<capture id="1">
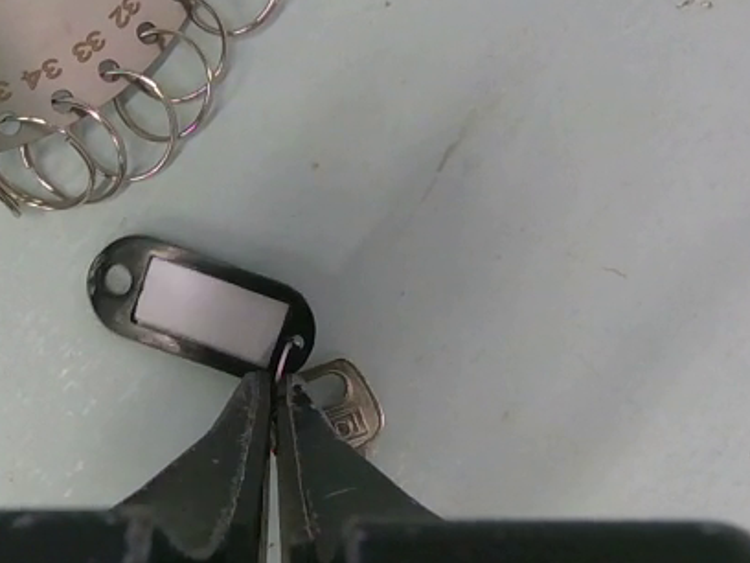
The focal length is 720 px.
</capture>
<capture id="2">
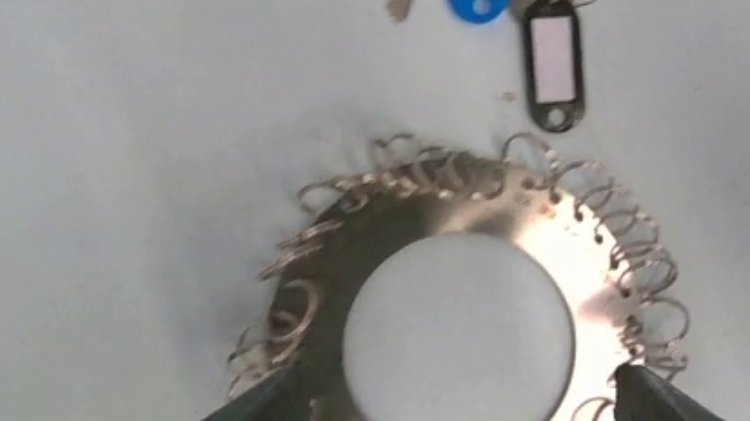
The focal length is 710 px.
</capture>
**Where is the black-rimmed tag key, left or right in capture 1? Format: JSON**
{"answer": "left"}

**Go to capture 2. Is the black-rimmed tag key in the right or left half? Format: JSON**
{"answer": "right"}

